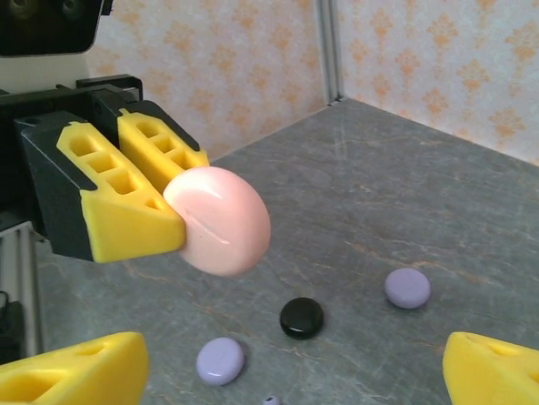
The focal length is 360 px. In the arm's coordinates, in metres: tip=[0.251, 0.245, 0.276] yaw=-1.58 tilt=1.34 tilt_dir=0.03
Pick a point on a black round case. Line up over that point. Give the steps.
Black round case: pixel (301, 318)
Going straight down, the gripper lands: below the picture
Offset right in the picture ≈ -0.032 m
Offset up in the picture ≈ 0.178 m
Picture right, in the arm's axes = (cos(yaw), sin(yaw)) = (cos(-1.58), sin(-1.58)) = (-0.009, -1.000)
Picture up, in the arm's axes = (-sin(yaw), cos(yaw)) = (1.000, -0.009)
Move = offset right × picture right + offset up × picture up = -0.032 × (-0.009, -1.000) + 0.178 × (1.000, -0.009) = (0.178, 0.030) m
Goal = tip + move = (0.251, 0.245) + (0.178, 0.030) = (0.429, 0.275) m
Length of the move = √(0.178² + 0.030²) = 0.181 m
Lined up before moving (within 0.02 m)? 0.181 ≥ 0.02, so no
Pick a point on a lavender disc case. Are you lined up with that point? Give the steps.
Lavender disc case: pixel (221, 359)
Going straight down, the gripper lands: below the picture
Offset right in the picture ≈ -0.116 m
Offset up in the picture ≈ 0.139 m
Picture right, in the arm's axes = (cos(yaw), sin(yaw)) = (cos(-1.58), sin(-1.58)) = (-0.009, -1.000)
Picture up, in the arm's axes = (-sin(yaw), cos(yaw)) = (1.000, -0.009)
Move = offset right × picture right + offset up × picture up = -0.116 × (-0.009, -1.000) + 0.139 × (1.000, -0.009) = (0.140, 0.115) m
Goal = tip + move = (0.251, 0.245) + (0.140, 0.115) = (0.391, 0.360) m
Length of the move = √(0.140² + 0.115²) = 0.181 m
Lined up (within 0.02 m)? 0.181 ≥ 0.02, so no
